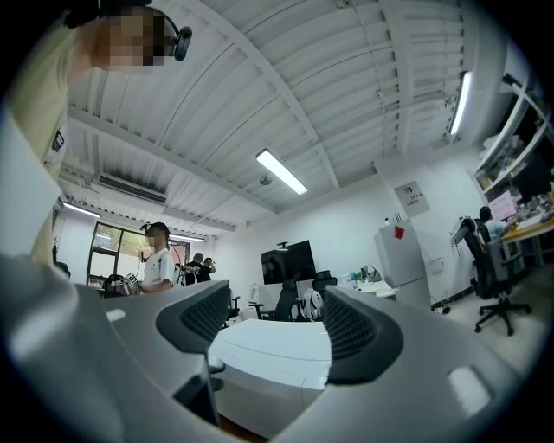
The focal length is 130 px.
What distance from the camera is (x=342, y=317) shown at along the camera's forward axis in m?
0.062

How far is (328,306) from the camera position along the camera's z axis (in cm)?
7.7

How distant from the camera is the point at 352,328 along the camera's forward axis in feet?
0.172

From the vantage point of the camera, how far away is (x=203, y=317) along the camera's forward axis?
0.058 m
